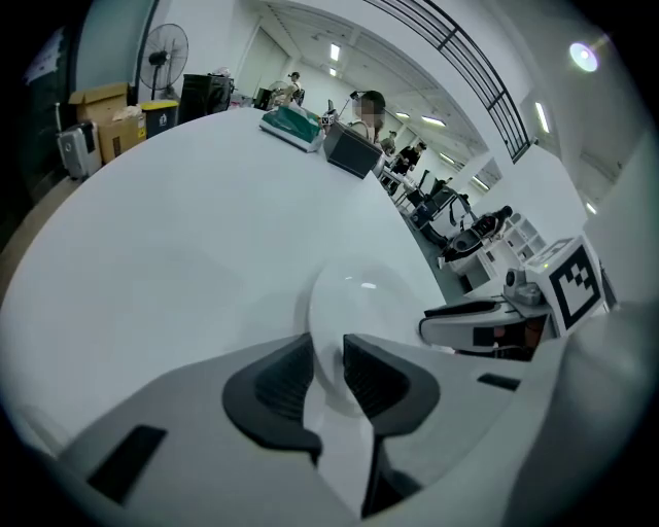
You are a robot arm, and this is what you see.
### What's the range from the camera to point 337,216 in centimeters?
23.5

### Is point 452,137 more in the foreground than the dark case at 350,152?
no

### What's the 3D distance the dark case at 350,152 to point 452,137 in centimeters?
626.4

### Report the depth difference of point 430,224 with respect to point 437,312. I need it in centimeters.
263.4

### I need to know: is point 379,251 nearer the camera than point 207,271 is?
no

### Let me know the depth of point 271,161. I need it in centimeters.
24.8

